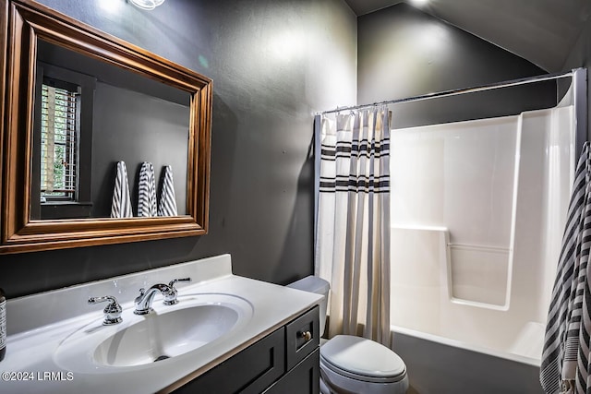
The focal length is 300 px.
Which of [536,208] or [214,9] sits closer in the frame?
[214,9]

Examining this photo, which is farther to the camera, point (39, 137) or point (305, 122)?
point (305, 122)

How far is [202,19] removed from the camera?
1.36 metres

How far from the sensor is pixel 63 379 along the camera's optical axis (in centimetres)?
65

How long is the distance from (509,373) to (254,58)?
2.08m

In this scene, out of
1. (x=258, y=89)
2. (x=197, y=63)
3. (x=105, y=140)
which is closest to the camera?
(x=105, y=140)

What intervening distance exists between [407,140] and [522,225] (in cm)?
105

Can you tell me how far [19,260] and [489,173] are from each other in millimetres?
2722

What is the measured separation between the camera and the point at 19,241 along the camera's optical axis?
32.5 inches

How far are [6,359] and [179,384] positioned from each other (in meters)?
0.45

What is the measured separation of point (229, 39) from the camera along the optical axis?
4.89 feet

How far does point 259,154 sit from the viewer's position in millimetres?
1670

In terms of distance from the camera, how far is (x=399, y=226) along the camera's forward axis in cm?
261

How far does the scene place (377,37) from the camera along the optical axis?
108 inches

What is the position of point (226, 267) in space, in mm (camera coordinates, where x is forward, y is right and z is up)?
(1466, -334, -340)

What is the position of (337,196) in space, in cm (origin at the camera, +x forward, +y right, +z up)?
(204, 28, 1)

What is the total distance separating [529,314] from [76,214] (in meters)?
2.71

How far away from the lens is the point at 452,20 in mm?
2357

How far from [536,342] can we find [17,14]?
2.95 m

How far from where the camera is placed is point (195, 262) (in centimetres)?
133

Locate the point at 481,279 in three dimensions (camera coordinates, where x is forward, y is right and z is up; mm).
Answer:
(2326, 1432, -632)

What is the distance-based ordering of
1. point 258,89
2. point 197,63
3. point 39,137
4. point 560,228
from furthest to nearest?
point 560,228
point 258,89
point 197,63
point 39,137
